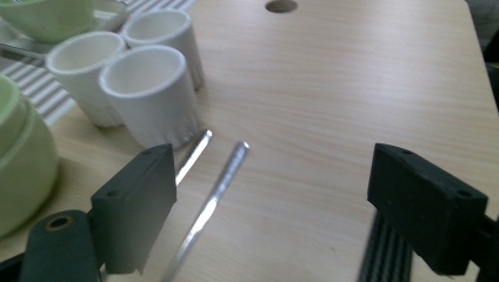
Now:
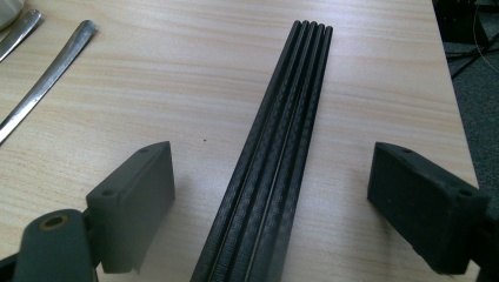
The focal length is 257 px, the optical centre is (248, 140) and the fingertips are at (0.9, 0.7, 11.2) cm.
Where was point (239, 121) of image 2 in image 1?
[354, 236]
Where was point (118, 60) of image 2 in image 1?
[265, 174]
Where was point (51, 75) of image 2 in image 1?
[222, 182]
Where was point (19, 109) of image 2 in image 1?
[205, 206]
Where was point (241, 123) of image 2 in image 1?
[358, 239]
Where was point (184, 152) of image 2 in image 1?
[320, 257]
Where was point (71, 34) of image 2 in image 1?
[231, 150]
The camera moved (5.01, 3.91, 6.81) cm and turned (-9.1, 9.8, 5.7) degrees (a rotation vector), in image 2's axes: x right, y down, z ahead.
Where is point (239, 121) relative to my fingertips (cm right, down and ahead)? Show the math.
Match in image 1: (354, 236)
Lens distortion: small
With the camera's turn undone = (354, 236) rotated by (9.1, -9.8, -5.7) degrees = (308, 180)
Shift in x = 308 - 239 = 69 px
Pixels from centre = 308 - 248 = 60 px
Depth = (focal length * move right - pixels from centre * move ahead) / shift = (257 * 5.01 - 60 * 6.81) / 69 = (1287.57 - 408.6) / 69 = 878.97 / 69 = 12.7 cm
Right of the camera = (x - centre x) * depth / focal length = (239 - 248) * 12.7 / 257 = -0.4 cm
Down from the camera = (y - centre y) * depth / focal length = (121 - 140) * 12.7 / 257 = -0.9 cm
Offset = (right, down, depth) - fingertips = (-0.4, -0.9, 12.7) - (0.9, 0.7, 11.2) = (-1.3, -1.6, 1.5) cm
Between the fingers? no
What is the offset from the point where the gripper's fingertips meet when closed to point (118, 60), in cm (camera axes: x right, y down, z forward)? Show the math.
Match in image 1: (265, 174)
Lens distortion: small
With the camera's turn undone = (265, 174) rotated by (9.1, -9.8, -5.7) degrees = (222, 133)
Shift in x = 222 - 118 = 104 px
Pixels from centre = 222 - 248 = -26 px
Depth = (focal length * move right - pixels from centre * move ahead) / shift = (257 * 5.01 - (-26) * 6.81) / 104 = (1287.57 - (-177.06)) / 104 = 1464.63 / 104 = 14.1 cm
Right of the camera = (x - centre x) * depth / focal length = (118 - 248) * 14.1 / 257 = -7.1 cm
Down from the camera = (y - centre y) * depth / focal length = (60 - 140) * 14.1 / 257 = -4.4 cm
Offset = (right, down, depth) - fingertips = (-7.1, -4.4, 14.1) - (0.9, 0.7, 11.2) = (-8.0, -5.1, 2.9) cm
Between the fingers? no
